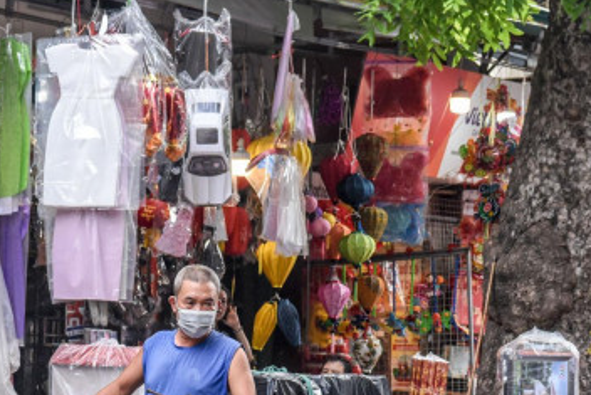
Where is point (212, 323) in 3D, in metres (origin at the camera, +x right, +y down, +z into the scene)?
(-0.38, 0.58, 7.42)

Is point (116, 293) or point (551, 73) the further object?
point (551, 73)

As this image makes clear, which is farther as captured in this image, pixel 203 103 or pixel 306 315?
pixel 306 315

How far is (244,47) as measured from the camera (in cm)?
1368

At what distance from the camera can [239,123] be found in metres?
13.5

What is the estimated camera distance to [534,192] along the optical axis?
1301 centimetres

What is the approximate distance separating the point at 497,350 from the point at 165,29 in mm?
3691

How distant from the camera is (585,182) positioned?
12.9m

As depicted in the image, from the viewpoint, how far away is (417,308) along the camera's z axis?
15.3 m

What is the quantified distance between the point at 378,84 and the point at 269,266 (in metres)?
2.14

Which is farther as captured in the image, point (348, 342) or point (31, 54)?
point (348, 342)

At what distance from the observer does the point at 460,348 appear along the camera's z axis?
15.2 meters

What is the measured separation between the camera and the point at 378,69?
46.8ft

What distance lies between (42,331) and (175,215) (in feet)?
6.31

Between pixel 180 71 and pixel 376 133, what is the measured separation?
3.35 m

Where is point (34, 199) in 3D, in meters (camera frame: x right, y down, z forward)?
(-1.84, 0.01, 11.32)

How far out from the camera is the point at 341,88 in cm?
1436

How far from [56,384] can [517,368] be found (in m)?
3.69

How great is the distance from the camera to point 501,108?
49.7ft

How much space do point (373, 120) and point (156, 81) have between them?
3.85m

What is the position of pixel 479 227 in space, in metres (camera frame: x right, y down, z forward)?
(1.70, 0.28, 15.17)
